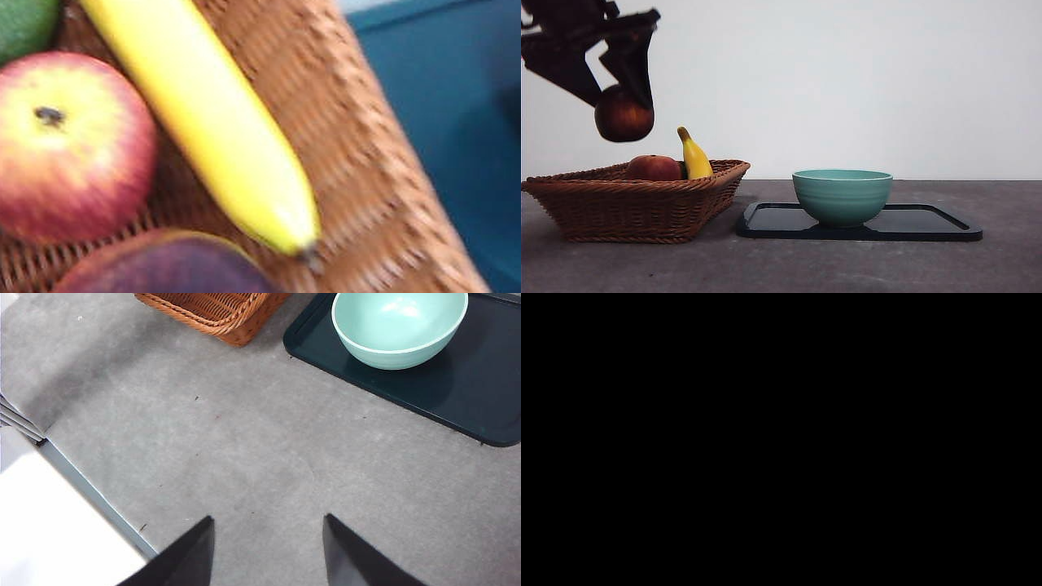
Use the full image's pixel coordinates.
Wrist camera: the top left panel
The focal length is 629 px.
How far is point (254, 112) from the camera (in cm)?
24.6
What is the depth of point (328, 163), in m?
0.251
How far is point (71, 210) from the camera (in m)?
0.215
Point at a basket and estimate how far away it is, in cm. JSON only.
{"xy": [420, 282], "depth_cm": 22.2}
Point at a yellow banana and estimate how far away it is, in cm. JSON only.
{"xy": [170, 61], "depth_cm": 24.9}
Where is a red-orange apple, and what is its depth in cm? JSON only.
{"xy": [60, 142], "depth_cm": 21.1}
